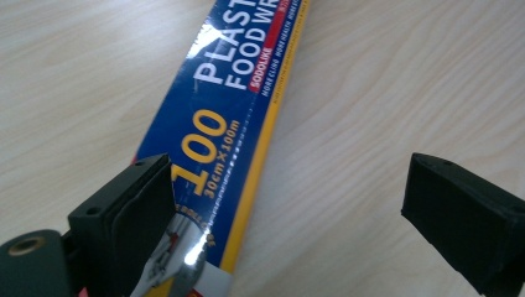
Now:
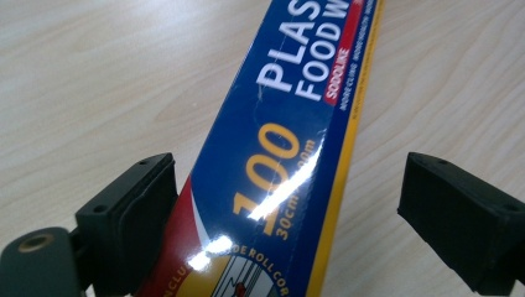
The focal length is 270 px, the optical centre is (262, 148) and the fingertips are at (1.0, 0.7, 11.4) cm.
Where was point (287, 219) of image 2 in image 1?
[214, 182]
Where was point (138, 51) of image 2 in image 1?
[104, 62]
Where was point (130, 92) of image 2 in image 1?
[98, 98]
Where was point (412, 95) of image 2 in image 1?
[351, 88]
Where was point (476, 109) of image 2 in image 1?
[407, 97]
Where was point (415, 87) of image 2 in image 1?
[353, 81]
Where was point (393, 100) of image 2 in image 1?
[333, 93]
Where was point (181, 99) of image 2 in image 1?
[144, 102]
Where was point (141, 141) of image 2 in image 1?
[108, 139]
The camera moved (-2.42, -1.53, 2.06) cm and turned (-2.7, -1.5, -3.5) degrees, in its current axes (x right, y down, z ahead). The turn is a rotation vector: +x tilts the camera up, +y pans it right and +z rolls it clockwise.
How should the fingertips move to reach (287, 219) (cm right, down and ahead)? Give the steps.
Same point in image 1: (214, 182)
Lens distortion: small
Without the rotation = (214, 182) rotated by (2.7, 1.5, 3.5) degrees = (220, 166)
Parallax in x = 220 - 287 = -67 px
Pixels from centre = 220 - 262 = -42 px
Depth = (focal length * move right - pixels from centre * move ahead) / parallax = (270 * (-2.42) - (-42) * 2.06) / (-67) = (-653.4 - (-86.52)) / (-67) = -566.88 / (-67) = 8.5 cm
Right of the camera = (x - centre x) * depth / focal length = (287 - 262) * 8.5 / 270 = 0.8 cm
Down from the camera = (y - centre y) * depth / focal length = (219 - 148) * 8.5 / 270 = 2.2 cm
From the fingertips = (right, down, depth) - fingertips = (0.8, 2.2, 8.5) - (1.0, 0.7, 11.4) = (-0.2, 1.5, -2.9) cm
Between the fingers? maybe
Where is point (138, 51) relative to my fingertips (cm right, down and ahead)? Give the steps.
Same point in image 1: (104, 62)
Lens distortion: small
Without the rotation = (104, 62) rotated by (2.7, 1.5, 3.5) degrees = (117, 40)
Parallax in x = 117 - 138 = -21 px
Pixels from centre = 117 - 262 = -145 px
Depth = (focal length * move right - pixels from centre * move ahead) / parallax = (270 * (-2.42) - (-145) * 2.06) / (-21) = (-653.4 - (-298.7)) / (-21) = -354.7 / (-21) = 16.9 cm
Right of the camera ~ -7.9 cm
Down from the camera ~ -6.2 cm
From the fingertips = (right, down, depth) - fingertips = (-7.9, -6.2, 16.9) - (1.0, 0.7, 11.4) = (-8.9, -6.9, 5.5) cm
Between the fingers? no
